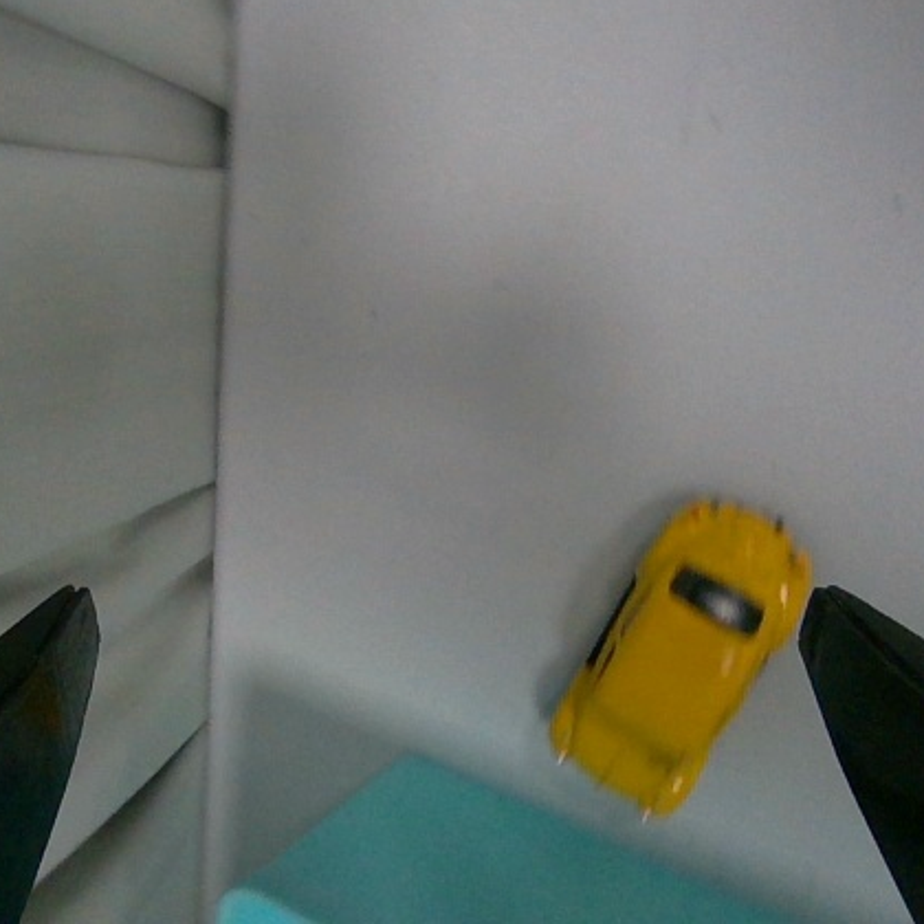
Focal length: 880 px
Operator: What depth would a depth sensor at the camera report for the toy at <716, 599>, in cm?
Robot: roughly 24.3 cm
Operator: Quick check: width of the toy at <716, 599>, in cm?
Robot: roughly 4.4 cm
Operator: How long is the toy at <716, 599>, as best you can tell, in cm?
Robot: roughly 9.5 cm
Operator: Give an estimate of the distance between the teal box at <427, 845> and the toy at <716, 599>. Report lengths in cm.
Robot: roughly 13.1 cm
